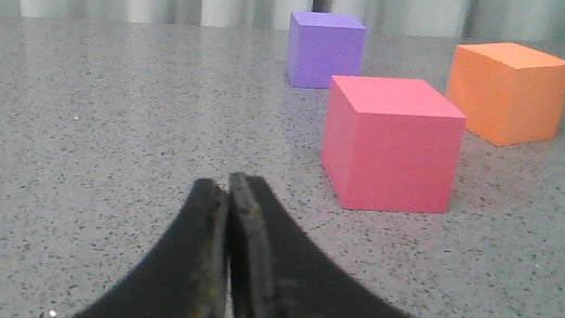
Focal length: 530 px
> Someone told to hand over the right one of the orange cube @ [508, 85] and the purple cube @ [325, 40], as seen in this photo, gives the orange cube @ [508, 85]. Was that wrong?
no
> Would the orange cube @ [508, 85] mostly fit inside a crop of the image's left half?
no
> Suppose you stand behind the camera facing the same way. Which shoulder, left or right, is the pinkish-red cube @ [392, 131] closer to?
right
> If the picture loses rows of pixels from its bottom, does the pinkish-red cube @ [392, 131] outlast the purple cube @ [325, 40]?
no
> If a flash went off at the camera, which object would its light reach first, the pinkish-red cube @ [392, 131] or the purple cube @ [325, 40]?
the pinkish-red cube
